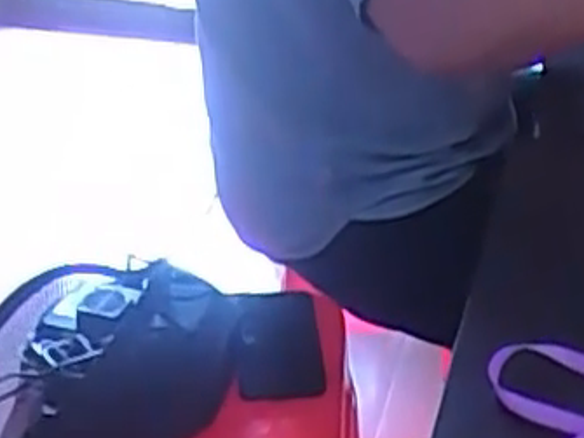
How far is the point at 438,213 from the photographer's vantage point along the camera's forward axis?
1.161 meters

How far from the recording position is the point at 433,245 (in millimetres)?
1183

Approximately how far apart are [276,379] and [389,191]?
0.814ft

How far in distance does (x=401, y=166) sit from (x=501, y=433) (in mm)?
680

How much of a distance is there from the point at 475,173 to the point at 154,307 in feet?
1.208

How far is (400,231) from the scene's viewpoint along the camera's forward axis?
1.168 metres

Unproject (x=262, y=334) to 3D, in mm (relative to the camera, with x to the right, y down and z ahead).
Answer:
(-29, 116, 1113)

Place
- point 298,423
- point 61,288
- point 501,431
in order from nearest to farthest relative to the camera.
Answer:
point 501,431
point 298,423
point 61,288

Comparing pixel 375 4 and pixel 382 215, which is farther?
pixel 382 215

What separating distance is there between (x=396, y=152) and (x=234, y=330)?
0.272 metres

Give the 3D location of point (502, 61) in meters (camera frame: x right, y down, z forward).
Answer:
(0.207, -0.155, 1.063)

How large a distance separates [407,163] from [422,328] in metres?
0.201

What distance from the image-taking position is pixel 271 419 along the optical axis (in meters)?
0.978

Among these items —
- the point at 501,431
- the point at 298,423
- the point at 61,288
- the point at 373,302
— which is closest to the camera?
the point at 501,431

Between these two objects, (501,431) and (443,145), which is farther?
(443,145)

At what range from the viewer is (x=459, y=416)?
547 mm

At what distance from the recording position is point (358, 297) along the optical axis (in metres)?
1.240

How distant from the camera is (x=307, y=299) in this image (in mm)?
1189

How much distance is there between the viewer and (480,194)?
1138 millimetres

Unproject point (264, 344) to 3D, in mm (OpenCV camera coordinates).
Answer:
(-27, 126, 1108)

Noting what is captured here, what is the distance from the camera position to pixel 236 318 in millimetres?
1089

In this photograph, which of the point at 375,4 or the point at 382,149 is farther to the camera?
the point at 382,149

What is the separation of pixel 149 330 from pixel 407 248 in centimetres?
30.0
